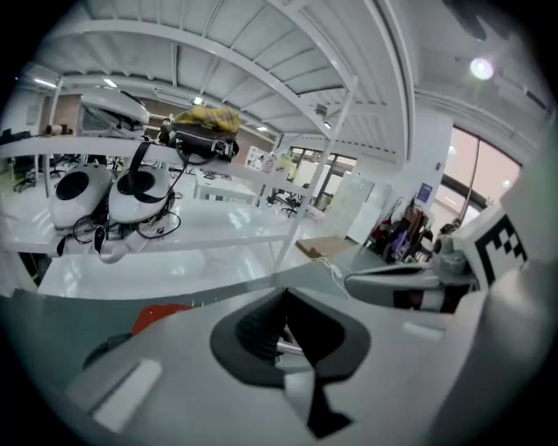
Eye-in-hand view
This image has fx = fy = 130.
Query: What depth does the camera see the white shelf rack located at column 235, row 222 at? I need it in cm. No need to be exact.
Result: About 89 centimetres.
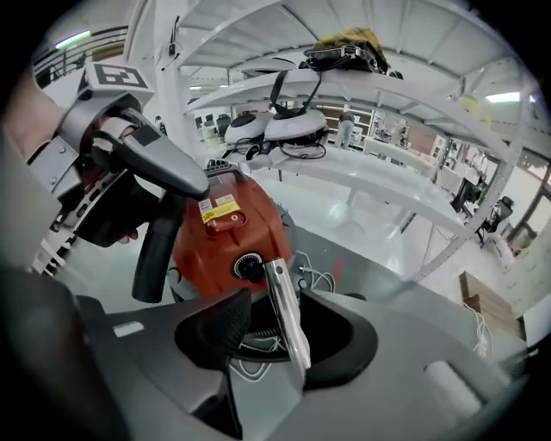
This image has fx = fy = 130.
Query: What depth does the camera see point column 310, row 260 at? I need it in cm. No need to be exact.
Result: About 60 centimetres.
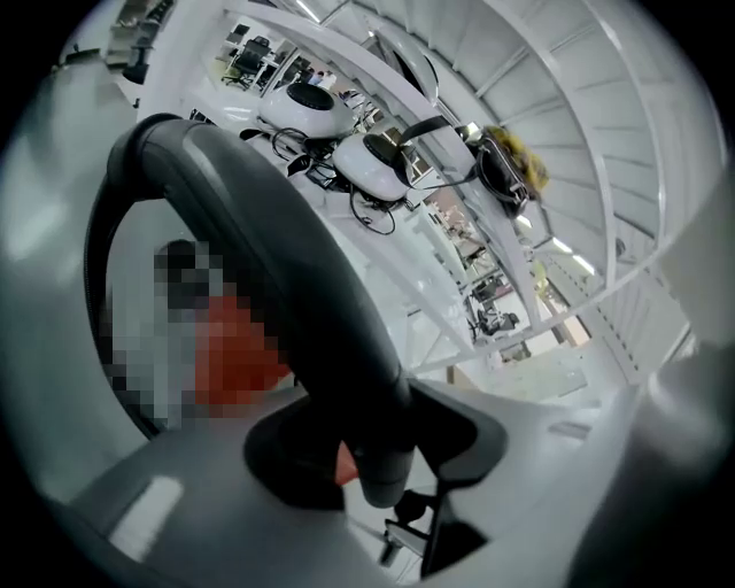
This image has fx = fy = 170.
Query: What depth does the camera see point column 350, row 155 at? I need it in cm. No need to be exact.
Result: About 44 centimetres.
